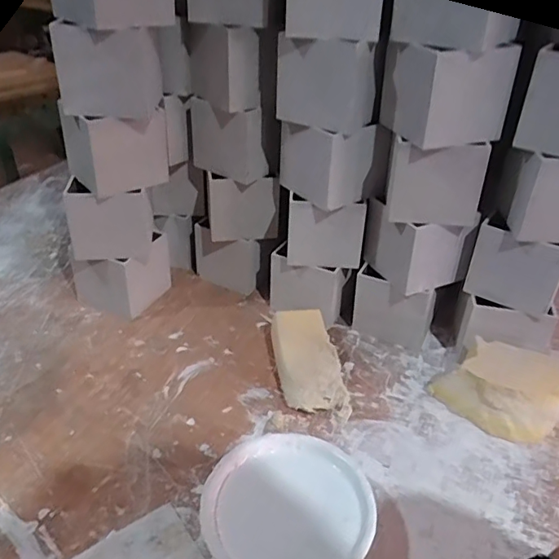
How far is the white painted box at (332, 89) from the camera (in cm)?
69.8
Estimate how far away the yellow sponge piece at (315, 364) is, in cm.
75.0
